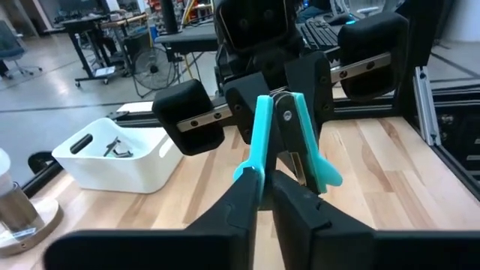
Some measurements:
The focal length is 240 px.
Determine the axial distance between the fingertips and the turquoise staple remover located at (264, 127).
About 1.2 centimeters
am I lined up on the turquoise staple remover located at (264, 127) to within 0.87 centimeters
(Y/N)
N
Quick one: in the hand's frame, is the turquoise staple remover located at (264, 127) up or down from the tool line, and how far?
Up: 2.1 centimeters
